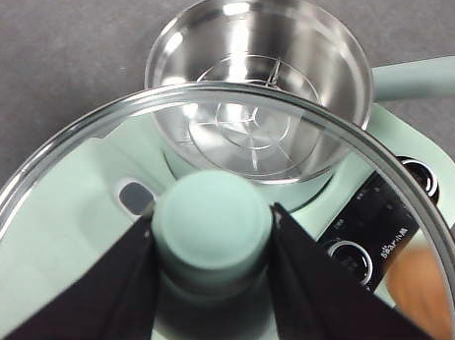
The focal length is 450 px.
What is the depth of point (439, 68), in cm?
33.3
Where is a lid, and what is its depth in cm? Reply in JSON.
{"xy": [110, 168], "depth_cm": 17.5}
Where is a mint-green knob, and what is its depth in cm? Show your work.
Location: (213, 217)
Edge pixels: (195, 292), (224, 172)
Size in pixels = sqrt((224 - 195)^2 + (292 - 172)^2) = 123 px
Actual size: about 3.0 cm
Depth = focal length * actual size / size in pixels = 450 * 3.0 / 123 = 11.0 cm
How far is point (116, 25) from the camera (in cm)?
50.8
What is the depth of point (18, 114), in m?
0.457
